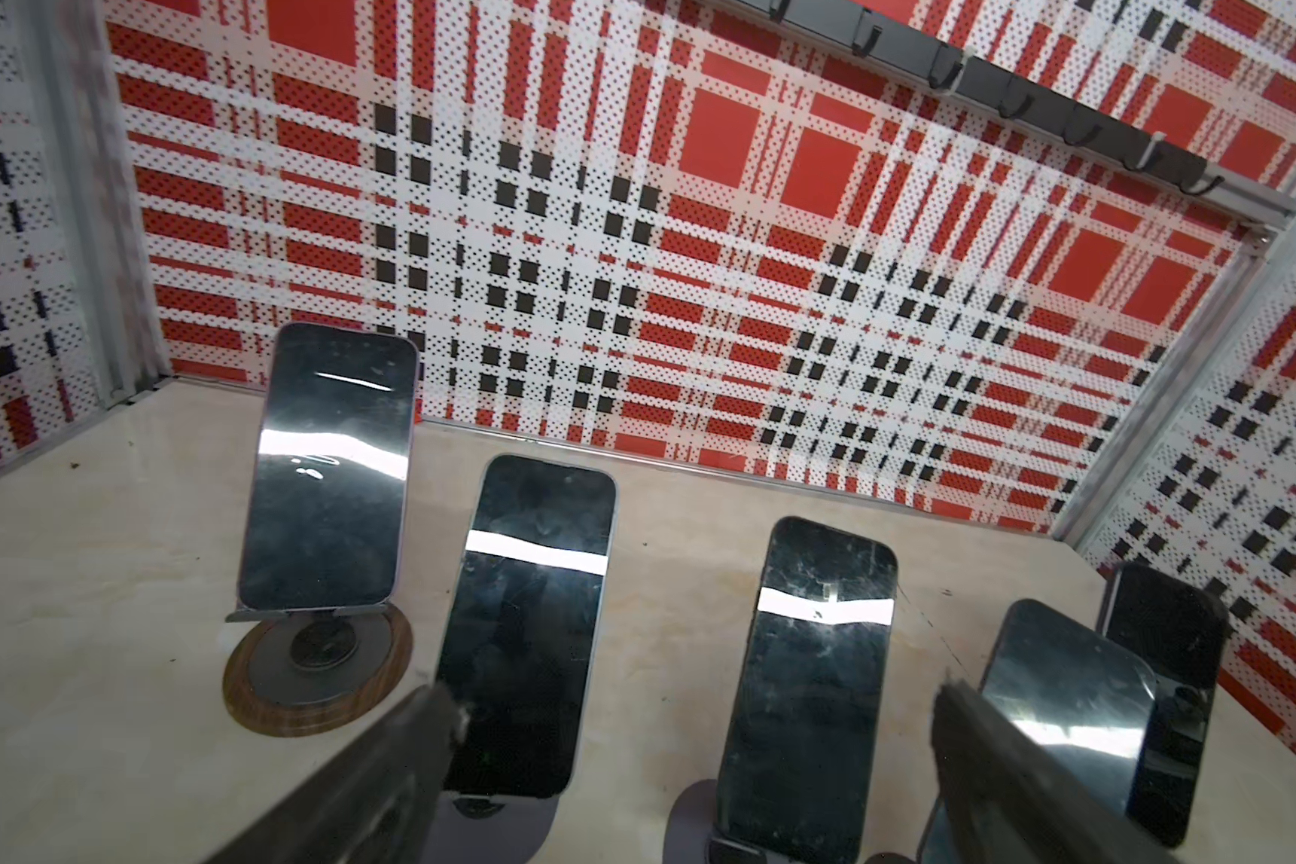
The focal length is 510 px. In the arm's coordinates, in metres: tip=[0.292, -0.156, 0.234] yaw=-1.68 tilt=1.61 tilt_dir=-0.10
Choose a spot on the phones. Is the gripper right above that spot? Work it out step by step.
Phones: at (525, 627)
Spot straight below the gripper: below the picture
Offset right in the picture ~ -0.046 m
Offset up in the picture ~ 0.124 m
Picture right, in the arm's axes = (cos(yaw), sin(yaw)) = (cos(-1.68), sin(-1.68)) = (-0.109, -0.994)
Picture up, in the arm's axes = (-sin(yaw), cos(yaw)) = (0.994, -0.109)
Move = offset right * picture right + offset up * picture up = -0.046 * (-0.109, -0.994) + 0.124 * (0.994, -0.109) = (0.128, 0.032) m
New position = tip + move = (0.292, -0.156) + (0.128, 0.032) = (0.420, -0.124) m
Length of the move = sqrt(0.128**2 + 0.032**2) = 0.132 m
Lined up (within 0.02 m)? 0.132 >= 0.02, so no
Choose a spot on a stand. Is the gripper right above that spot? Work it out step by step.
Stand: at (318, 682)
Spot straight below the gripper: below the picture
Offset right in the picture ~ -0.158 m
Offset up in the picture ~ 0.147 m
Picture right, in the arm's axes = (cos(yaw), sin(yaw)) = (cos(-1.68), sin(-1.68)) = (-0.109, -0.994)
Picture up, in the arm's axes = (-sin(yaw), cos(yaw)) = (0.994, -0.109)
Move = offset right * picture right + offset up * picture up = -0.158 * (-0.109, -0.994) + 0.147 * (0.994, -0.109) = (0.163, 0.141) m
New position = tip + move = (0.292, -0.156) + (0.163, 0.141) = (0.455, -0.015) m
Length of the move = sqrt(0.163**2 + 0.141**2) = 0.216 m
Lined up (within 0.02 m)? 0.216 >= 0.02, so no
